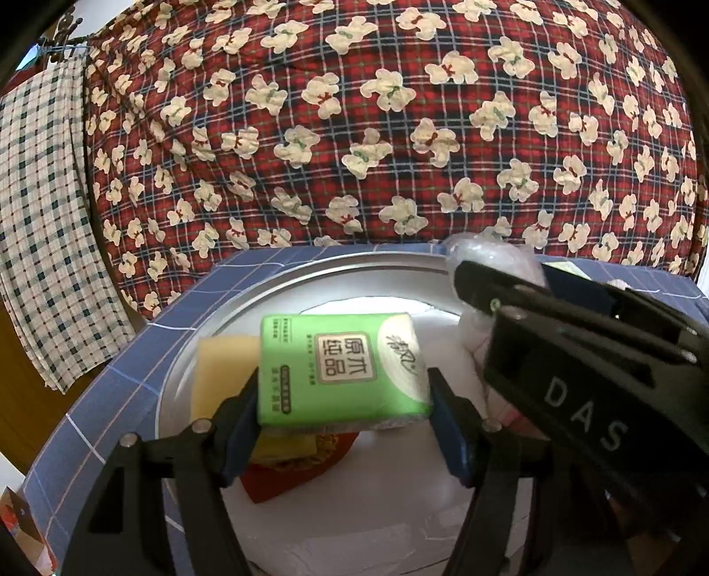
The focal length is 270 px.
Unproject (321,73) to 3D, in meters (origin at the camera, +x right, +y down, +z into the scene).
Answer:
(-0.037, -0.338, 0.291)

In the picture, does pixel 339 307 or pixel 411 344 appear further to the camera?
pixel 339 307

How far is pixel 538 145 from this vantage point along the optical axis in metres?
0.28

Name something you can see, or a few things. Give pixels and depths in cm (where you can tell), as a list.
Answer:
- round metal tray (231, 310): 20.8 cm
- yellow sponge (222, 368): 11.9 cm
- green tissue pack (339, 366): 9.8 cm
- checked towel (40, 222)
- red packet (293, 476): 13.0 cm

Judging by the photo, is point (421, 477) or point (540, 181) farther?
point (540, 181)

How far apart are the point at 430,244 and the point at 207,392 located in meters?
0.40

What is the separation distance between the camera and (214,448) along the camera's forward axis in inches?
2.57

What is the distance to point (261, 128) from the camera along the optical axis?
355 mm

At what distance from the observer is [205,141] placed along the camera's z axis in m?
0.37

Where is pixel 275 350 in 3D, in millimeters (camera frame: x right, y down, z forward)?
(-27, 18, 100)

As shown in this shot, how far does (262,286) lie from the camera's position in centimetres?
23.3

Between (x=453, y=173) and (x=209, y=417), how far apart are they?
0.41m

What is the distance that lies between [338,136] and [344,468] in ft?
1.33

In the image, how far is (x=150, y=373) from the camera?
0.731 ft

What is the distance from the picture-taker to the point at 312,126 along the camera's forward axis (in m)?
0.34

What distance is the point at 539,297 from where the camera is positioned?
6.4 centimetres

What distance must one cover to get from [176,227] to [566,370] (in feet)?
2.24

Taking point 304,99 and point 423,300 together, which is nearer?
point 423,300
